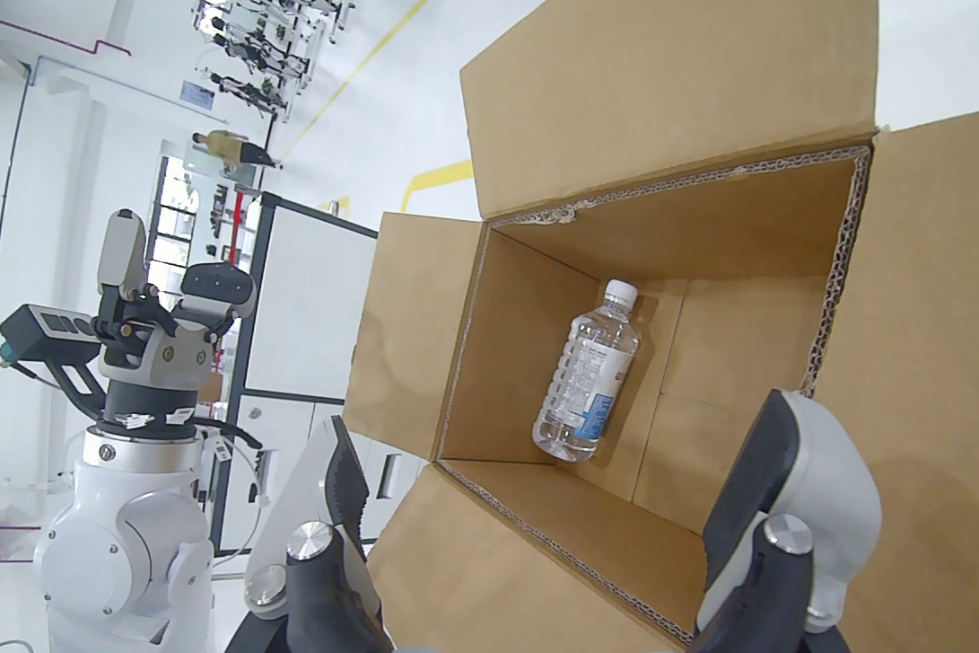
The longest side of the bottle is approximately 7.3 in.
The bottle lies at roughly 16.5 in from the camera.
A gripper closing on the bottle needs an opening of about 2.7 in.
